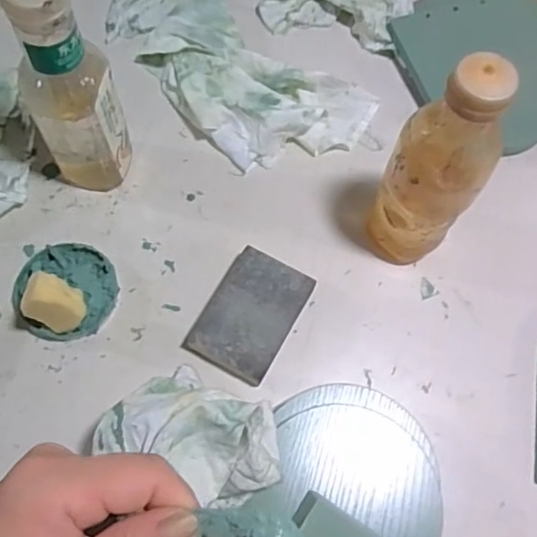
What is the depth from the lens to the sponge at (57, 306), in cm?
44.6
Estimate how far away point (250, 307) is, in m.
0.462
